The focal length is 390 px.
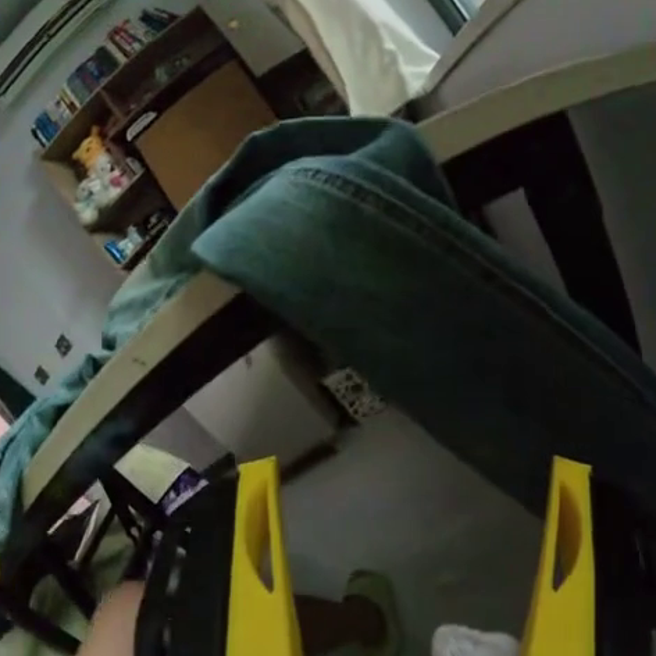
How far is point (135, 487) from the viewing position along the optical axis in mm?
956

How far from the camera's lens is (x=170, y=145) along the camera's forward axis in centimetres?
152.0

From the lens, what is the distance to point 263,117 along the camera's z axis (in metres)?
1.45

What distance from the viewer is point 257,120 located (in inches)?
57.05
